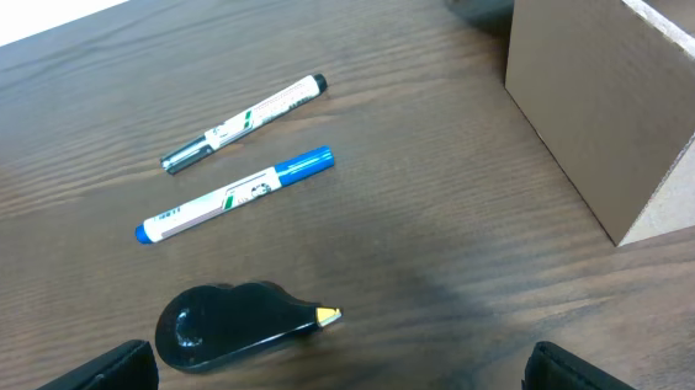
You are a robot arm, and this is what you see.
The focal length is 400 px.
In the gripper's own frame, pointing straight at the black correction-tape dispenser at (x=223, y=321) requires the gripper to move down.
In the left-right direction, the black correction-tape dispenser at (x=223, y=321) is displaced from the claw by 5.7 cm to the left.
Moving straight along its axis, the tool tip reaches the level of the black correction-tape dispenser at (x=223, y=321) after 9.0 cm.
